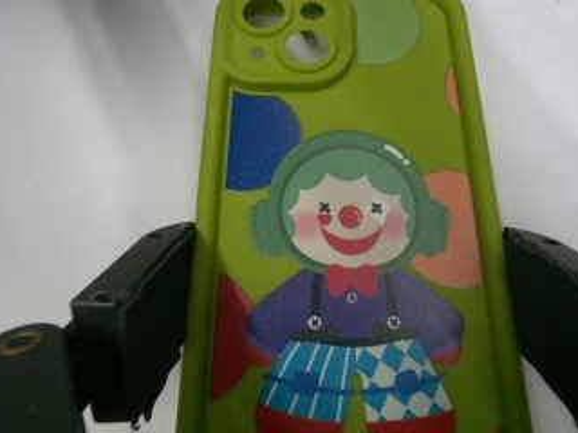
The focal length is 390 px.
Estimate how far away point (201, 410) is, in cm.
7.2
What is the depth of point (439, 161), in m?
0.088
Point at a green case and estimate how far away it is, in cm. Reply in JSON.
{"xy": [351, 338], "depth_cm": 7.6}
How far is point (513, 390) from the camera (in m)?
0.073
